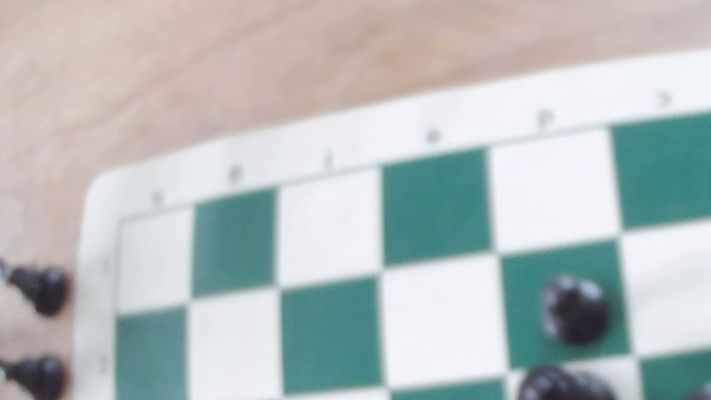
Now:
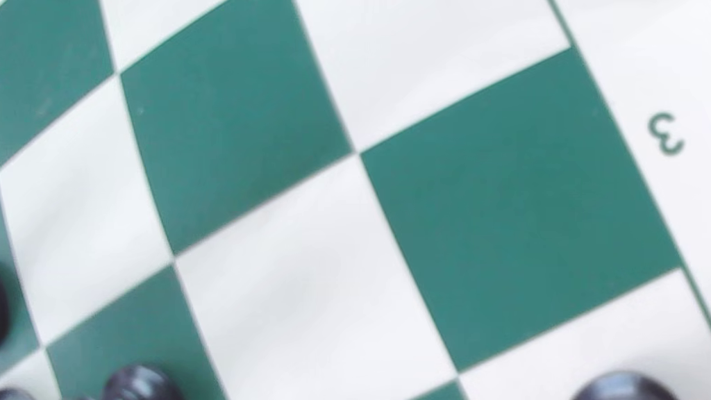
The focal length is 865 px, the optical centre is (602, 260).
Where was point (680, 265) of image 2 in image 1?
out of view
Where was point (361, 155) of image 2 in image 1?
out of view
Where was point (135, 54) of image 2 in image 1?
out of view
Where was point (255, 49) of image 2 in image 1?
out of view
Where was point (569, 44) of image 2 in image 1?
out of view
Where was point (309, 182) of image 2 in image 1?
out of view
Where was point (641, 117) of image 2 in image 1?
out of view
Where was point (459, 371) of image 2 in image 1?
out of view
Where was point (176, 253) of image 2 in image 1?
out of view
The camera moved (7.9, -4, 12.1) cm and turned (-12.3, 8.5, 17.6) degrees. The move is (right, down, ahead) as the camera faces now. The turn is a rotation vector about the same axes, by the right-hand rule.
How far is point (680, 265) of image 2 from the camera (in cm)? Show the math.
In image 1: out of view, so can't triangulate
Depth ≈ 12.5 cm
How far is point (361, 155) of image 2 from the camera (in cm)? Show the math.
In image 1: out of view, so can't triangulate
Depth ≈ 12.7 cm
